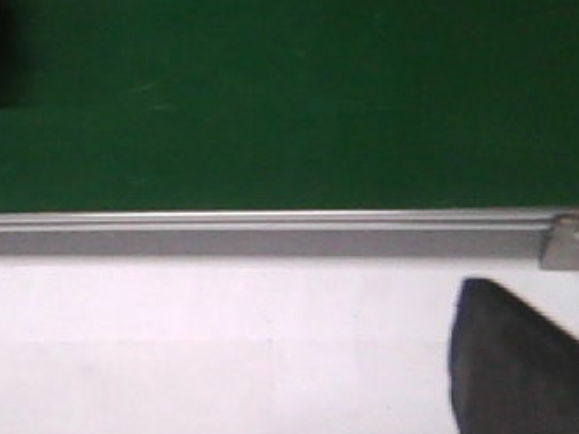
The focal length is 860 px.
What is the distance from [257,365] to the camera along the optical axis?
1.059 ft

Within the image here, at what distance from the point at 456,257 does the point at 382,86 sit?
0.082m

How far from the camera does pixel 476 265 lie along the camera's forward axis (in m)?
0.320

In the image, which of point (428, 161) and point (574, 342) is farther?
point (428, 161)

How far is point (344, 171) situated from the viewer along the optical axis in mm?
262

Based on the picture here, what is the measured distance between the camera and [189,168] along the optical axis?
10.64 inches

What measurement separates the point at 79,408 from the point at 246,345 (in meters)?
0.068

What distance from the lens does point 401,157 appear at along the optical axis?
0.854ft

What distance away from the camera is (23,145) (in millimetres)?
281

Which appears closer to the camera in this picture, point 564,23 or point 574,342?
point 574,342

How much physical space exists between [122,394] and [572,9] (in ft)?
0.671

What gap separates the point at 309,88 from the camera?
0.886ft

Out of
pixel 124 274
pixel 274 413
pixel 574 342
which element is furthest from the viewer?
pixel 124 274

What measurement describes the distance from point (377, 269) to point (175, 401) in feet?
0.291

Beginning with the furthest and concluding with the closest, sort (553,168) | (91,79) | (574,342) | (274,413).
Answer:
1. (274,413)
2. (91,79)
3. (553,168)
4. (574,342)

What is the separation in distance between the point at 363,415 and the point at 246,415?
4.1 cm

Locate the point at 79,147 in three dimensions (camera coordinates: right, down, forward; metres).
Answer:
(-0.069, -0.023, 0.278)

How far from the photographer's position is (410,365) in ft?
1.036

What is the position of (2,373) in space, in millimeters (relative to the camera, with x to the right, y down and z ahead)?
(-113, 62, 336)

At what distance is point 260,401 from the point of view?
0.320 m

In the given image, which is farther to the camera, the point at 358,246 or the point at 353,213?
the point at 358,246

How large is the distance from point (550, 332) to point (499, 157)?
0.521 feet

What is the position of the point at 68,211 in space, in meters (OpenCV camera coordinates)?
(-0.071, -0.001, 0.274)
